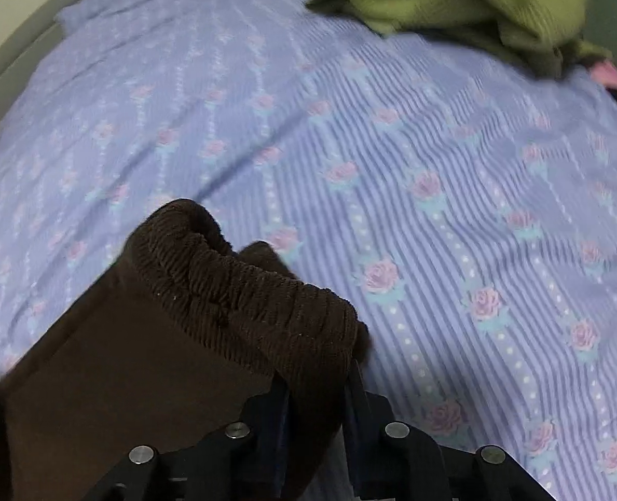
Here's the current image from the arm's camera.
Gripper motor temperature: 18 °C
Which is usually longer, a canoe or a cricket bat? A canoe.
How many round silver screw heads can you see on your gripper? Four.
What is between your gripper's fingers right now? Dark brown fabric with a gathered edge.
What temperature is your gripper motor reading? 18 °C.
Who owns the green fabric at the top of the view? The photo can't tell me that.
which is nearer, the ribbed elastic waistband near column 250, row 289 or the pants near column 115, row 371 The ribbed elastic waistband
